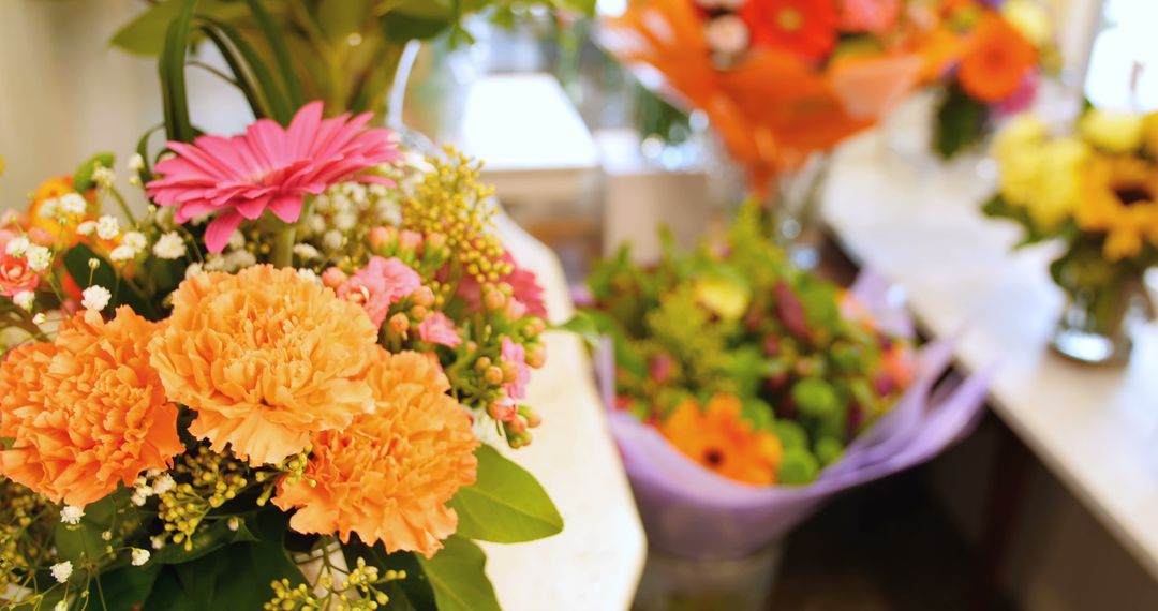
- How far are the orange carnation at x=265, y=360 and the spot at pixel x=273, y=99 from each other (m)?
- Roughly 0.140m in a straight line.
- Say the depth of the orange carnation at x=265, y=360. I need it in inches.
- Close to 18.6in.
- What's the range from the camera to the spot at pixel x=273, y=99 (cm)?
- About 57.2cm from the camera.
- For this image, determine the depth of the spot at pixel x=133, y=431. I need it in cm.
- Close to 47.5cm.
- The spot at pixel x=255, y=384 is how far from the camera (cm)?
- The spot at pixel x=255, y=384 sits about 47.3cm away.
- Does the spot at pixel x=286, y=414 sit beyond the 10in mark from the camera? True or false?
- true
